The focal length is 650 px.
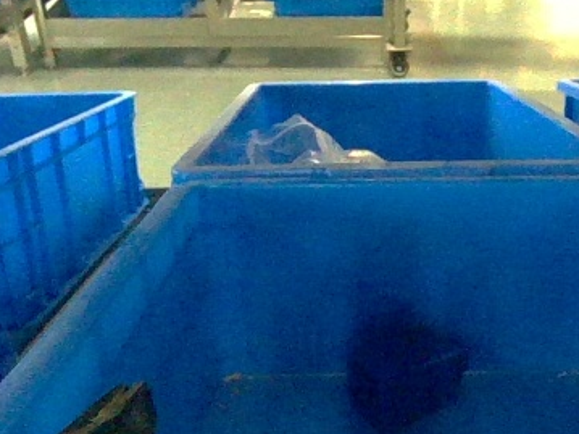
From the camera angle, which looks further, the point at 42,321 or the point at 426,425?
the point at 42,321

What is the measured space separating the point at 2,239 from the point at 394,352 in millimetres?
352

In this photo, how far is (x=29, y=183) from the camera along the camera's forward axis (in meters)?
0.632

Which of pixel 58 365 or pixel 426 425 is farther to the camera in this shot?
pixel 426 425

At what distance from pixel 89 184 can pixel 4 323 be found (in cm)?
23.6

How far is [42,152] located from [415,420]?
43.9cm

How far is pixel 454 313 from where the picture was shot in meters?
0.473

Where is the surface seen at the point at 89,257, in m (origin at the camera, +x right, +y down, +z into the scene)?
(-0.222, 0.047, 0.758)

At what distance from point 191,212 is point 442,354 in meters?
0.196

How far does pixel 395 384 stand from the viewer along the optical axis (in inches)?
16.63

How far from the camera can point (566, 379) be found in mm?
461

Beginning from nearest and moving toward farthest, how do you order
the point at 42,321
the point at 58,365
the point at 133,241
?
the point at 58,365
the point at 133,241
the point at 42,321

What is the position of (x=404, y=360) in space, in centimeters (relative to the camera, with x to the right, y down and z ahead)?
(7.8, 9.8, 43.6)

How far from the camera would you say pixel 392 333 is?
1.575ft

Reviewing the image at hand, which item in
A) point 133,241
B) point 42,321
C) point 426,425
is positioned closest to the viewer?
point 133,241

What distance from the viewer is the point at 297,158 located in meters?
0.688

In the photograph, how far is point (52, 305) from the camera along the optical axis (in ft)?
2.176

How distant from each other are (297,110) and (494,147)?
274 mm

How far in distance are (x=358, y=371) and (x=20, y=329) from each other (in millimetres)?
327

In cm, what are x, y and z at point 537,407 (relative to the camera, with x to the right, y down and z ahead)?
(17.5, 13.5, 43.7)

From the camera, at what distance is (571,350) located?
0.462m

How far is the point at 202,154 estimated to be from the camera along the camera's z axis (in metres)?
0.539
